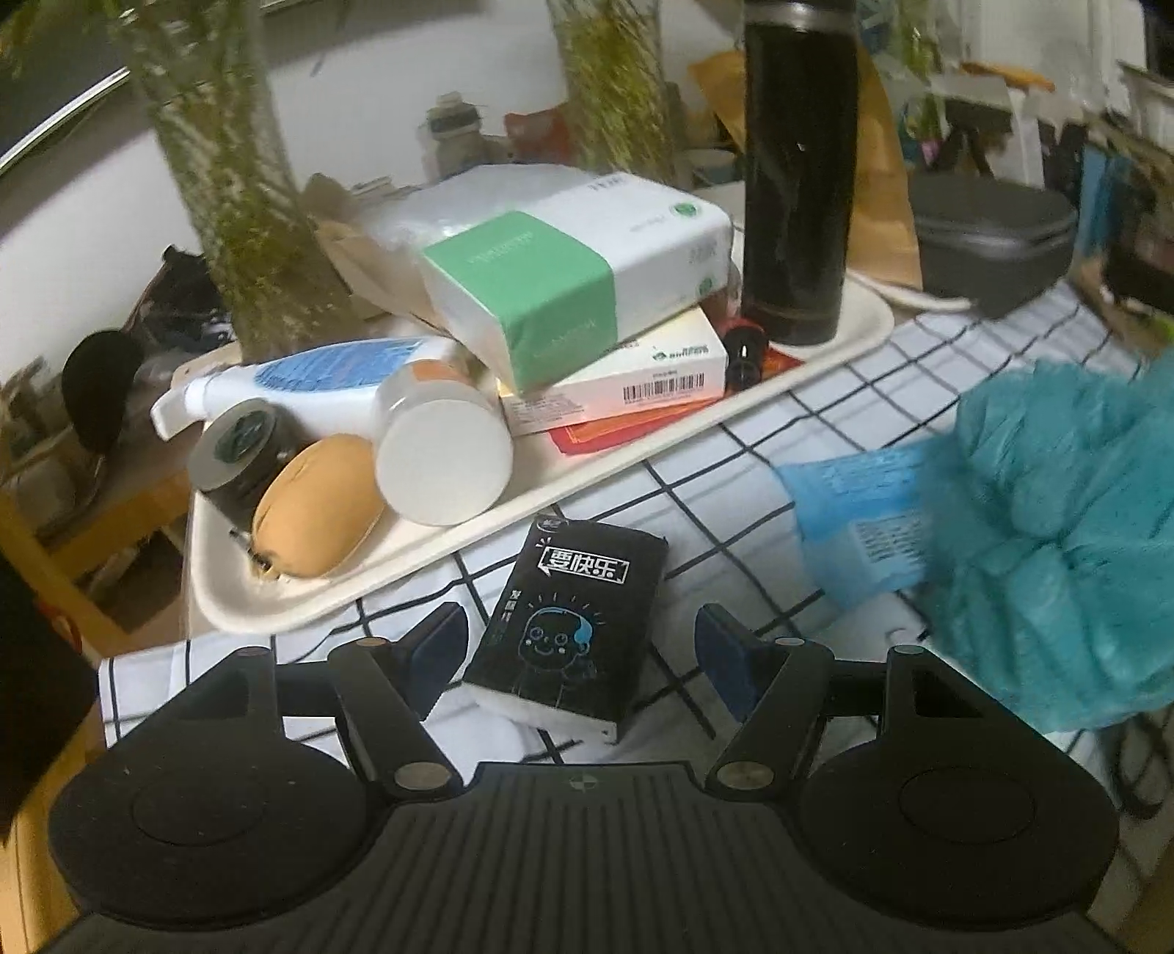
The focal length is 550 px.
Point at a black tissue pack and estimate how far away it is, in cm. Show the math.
Pixel: (569, 624)
Edges: (499, 598), (647, 647)
Size in pixels = sqrt((647 - 499)^2 + (647 - 598)^2) = 156 px
Real size: about 5.0 cm
Depth = focal length * real size / size in pixels = 550 * 5.0 / 156 = 17.6 cm
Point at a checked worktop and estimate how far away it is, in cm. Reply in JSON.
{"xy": [828, 397], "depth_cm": 26.9}
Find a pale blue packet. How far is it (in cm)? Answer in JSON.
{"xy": [858, 514], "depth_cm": 19.5}
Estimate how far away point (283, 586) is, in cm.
21.3
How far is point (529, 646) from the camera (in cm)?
16.1
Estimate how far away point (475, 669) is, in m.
0.16
